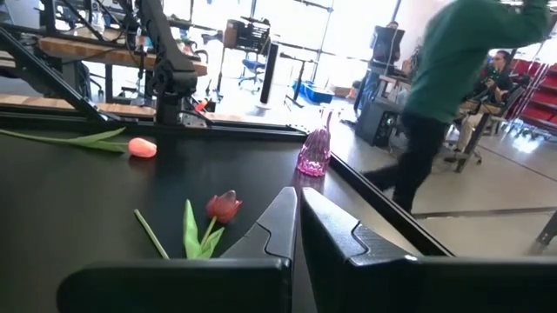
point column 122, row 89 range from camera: 304 cm
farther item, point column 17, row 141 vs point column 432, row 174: point column 432, row 174
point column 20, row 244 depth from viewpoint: 29 cm
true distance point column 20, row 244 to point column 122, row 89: 319 cm
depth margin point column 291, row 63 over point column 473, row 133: 117 cm
